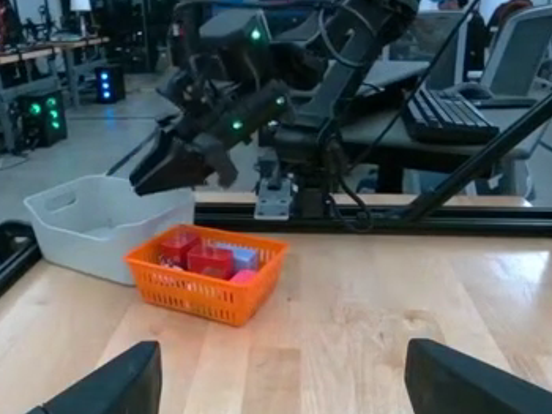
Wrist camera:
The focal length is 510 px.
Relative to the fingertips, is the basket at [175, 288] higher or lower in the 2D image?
The basket at [175, 288] is higher in the 2D image.

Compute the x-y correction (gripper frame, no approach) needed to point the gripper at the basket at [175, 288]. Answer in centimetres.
Shift 7.3 cm to the left and 14.8 cm down.

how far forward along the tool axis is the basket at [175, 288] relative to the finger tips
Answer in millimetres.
399 mm.

